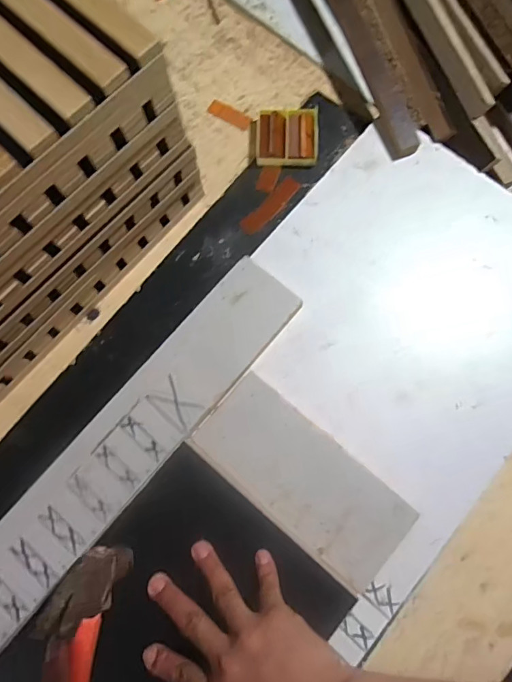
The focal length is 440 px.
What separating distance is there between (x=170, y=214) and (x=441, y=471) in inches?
14.06

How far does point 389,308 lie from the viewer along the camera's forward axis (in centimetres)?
42.6

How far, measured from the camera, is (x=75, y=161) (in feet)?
1.01

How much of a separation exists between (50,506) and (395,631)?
1.026ft

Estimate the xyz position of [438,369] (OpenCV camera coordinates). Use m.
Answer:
(0.169, 0.027, 0.409)

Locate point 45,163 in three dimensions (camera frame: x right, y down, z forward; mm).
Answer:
(-139, -117, 290)

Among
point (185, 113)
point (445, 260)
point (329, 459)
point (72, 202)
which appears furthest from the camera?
point (185, 113)

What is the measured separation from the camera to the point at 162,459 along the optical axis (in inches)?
14.38

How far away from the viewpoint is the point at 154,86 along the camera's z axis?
12.24 inches

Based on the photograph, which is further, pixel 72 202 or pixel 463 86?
pixel 463 86

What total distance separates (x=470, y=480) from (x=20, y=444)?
410 millimetres

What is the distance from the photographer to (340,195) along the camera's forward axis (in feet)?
1.46

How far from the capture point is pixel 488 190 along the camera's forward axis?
17.29 inches

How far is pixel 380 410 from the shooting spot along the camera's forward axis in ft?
1.33

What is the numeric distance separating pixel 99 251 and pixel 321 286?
0.686 ft

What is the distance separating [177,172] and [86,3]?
0.14 meters

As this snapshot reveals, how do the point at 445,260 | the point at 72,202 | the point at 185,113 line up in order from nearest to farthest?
the point at 72,202 < the point at 445,260 < the point at 185,113

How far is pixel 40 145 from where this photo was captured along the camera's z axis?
0.28m

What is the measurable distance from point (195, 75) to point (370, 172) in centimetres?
23.7

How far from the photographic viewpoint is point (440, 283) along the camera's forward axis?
16.81 inches

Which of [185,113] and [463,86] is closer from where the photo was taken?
[463,86]

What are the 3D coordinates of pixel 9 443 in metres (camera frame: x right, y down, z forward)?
(-0.236, 0.098, 0.422)

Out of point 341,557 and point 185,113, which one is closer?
point 341,557
